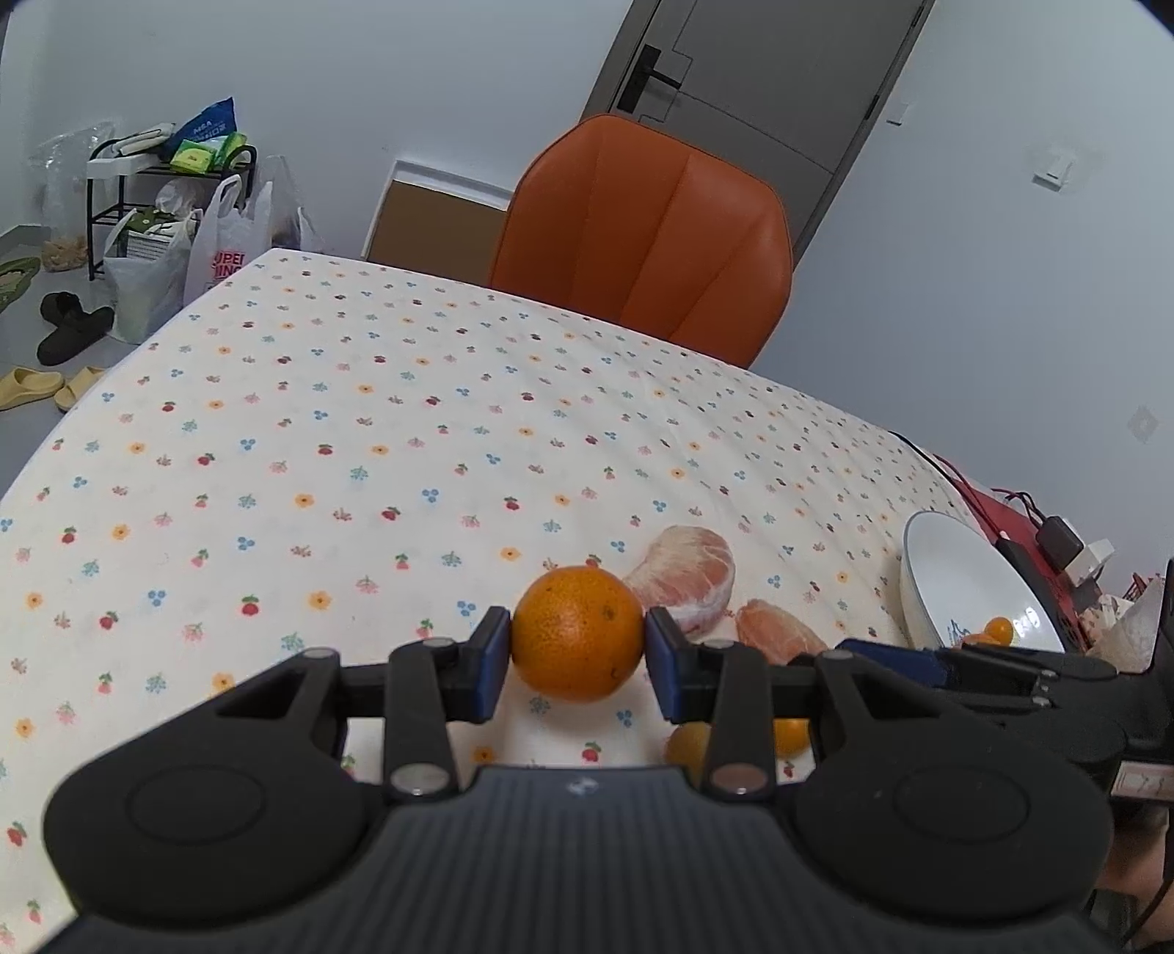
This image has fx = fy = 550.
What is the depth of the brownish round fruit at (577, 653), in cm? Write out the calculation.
Real size ~ 3.8 cm
Edges: (577, 566), (577, 701)
Apparent size = 701 - 566 = 135 px
Depth = focal length * real size / apparent size = 550 * 3.8 / 135 = 15.5 cm
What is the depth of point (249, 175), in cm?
122.6
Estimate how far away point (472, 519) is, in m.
0.23
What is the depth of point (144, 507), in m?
0.17
